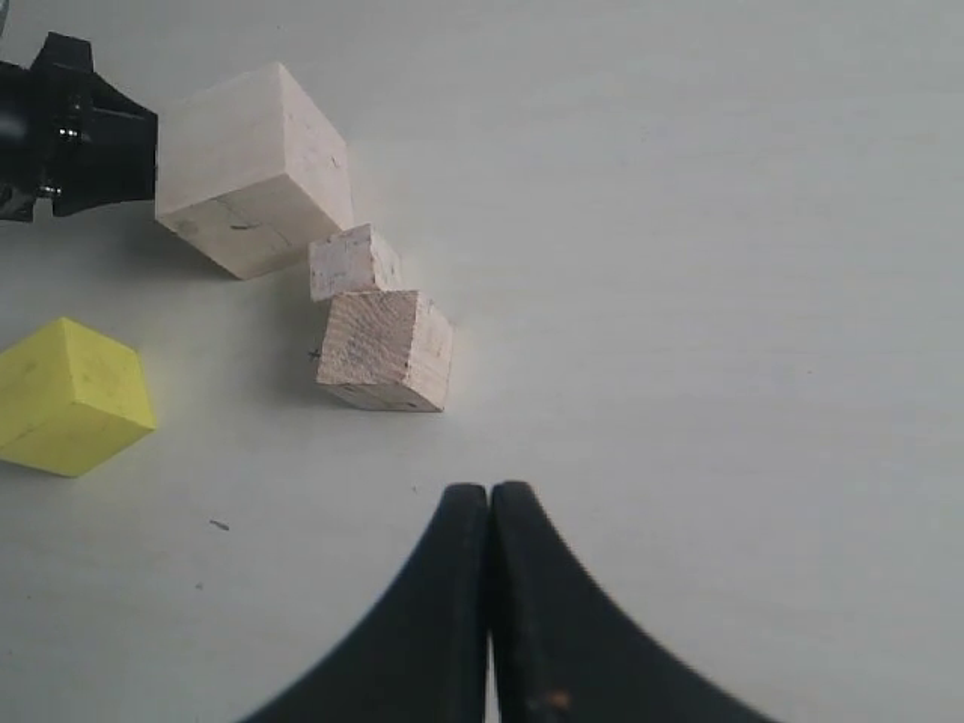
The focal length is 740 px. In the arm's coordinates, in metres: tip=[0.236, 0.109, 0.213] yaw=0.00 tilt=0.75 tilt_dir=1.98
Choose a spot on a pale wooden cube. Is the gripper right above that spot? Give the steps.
Pale wooden cube: pixel (252, 161)
Where the gripper would land: (651, 566)
Offset right in the picture ≈ -0.185 m
Offset up in the picture ≈ 0.198 m
Picture right, in the arm's axes = (cos(yaw), sin(yaw)) = (cos(0.00), sin(0.00)) = (1.000, 0.000)
Picture up, in the arm's axes = (-sin(yaw), cos(yaw)) = (0.000, 1.000)
Move = offset right · picture right + offset up · picture up = -0.185 · (1.000, 0.000) + 0.198 · (0.000, 1.000) = (-0.185, 0.198) m
Goal = tip + move = (0.236, 0.109) + (-0.185, 0.198) = (0.051, 0.307) m
Distance to move = √((-0.185)² + 0.198²) = 0.271 m
Lined up (within 0.02 m)? 0.271 ≥ 0.02, so no
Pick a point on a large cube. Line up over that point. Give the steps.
Large cube: pixel (76, 405)
Where the gripper would land: (651, 566)
Offset right in the picture ≈ -0.291 m
Offset up in the picture ≈ 0.079 m
Picture right, in the arm's axes = (cos(yaw), sin(yaw)) = (cos(0.00), sin(0.00)) = (1.000, 0.000)
Picture up, in the arm's axes = (-sin(yaw), cos(yaw)) = (0.000, 1.000)
Move = offset right · picture right + offset up · picture up = -0.291 · (1.000, 0.000) + 0.079 · (0.000, 1.000) = (-0.291, 0.079) m
Goal = tip + move = (0.236, 0.109) + (-0.291, 0.079) = (-0.055, 0.188) m
Distance to move = √((-0.291)² + 0.079²) = 0.302 m
Lined up to begin with (within 0.02 m)? 0.302 ≥ 0.02, so no
